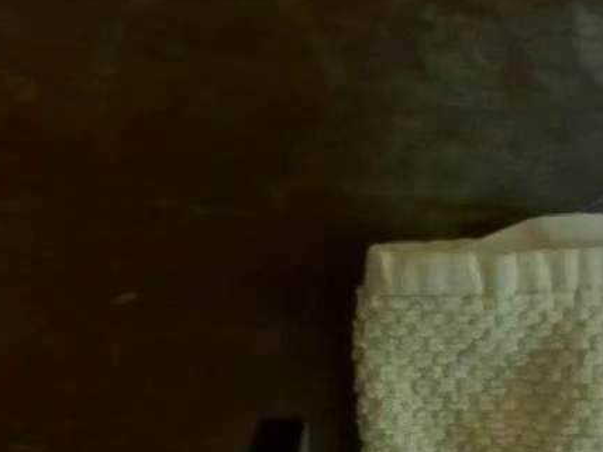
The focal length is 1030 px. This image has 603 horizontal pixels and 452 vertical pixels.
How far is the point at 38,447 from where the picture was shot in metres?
0.235

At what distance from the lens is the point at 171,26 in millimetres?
237

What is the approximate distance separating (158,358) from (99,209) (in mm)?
36

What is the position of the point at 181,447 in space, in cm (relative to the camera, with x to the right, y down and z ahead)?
(-2.8, 5.2, 24.0)

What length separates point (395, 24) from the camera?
0.806 feet

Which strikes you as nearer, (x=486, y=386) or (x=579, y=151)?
(x=486, y=386)

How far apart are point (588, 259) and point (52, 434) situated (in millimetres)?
126

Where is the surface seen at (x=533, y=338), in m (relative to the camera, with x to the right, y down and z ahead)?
(0.052, 0.025, 0.226)

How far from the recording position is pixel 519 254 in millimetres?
225

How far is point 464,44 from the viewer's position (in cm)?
24.9

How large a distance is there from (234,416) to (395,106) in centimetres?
8.2

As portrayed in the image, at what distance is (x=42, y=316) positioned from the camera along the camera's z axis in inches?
9.23

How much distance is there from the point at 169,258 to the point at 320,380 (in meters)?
0.046

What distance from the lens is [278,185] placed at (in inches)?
9.54

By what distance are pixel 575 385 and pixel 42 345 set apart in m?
0.119

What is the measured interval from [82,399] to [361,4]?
110 mm

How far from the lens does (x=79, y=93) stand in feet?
0.770

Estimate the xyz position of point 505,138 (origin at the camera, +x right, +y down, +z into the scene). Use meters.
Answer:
(0.050, -0.021, 0.251)

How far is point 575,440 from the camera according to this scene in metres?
0.223
